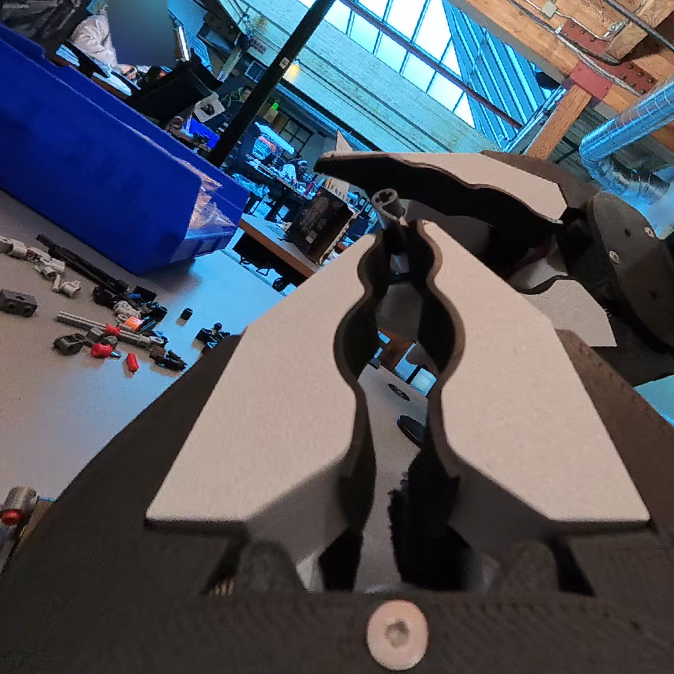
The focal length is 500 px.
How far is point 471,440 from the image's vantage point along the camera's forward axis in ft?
0.240

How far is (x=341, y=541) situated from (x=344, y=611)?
0.744ft

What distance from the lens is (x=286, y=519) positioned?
70mm

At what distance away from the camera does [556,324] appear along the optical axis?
0.157 meters

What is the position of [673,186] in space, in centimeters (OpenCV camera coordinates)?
(306.7, -137.0, 407.1)

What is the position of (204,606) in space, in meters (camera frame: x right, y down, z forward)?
(-0.013, 0.027, 0.057)

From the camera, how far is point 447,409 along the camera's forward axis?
0.078m

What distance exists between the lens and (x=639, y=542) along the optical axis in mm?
60

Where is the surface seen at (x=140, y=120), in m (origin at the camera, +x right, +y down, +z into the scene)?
(-0.223, -0.258, 0.603)

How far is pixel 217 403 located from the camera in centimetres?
8.4

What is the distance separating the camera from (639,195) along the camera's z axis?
426.8 centimetres

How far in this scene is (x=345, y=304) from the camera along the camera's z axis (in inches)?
4.03

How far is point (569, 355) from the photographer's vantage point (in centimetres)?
8.5

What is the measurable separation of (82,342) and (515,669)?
29.3cm
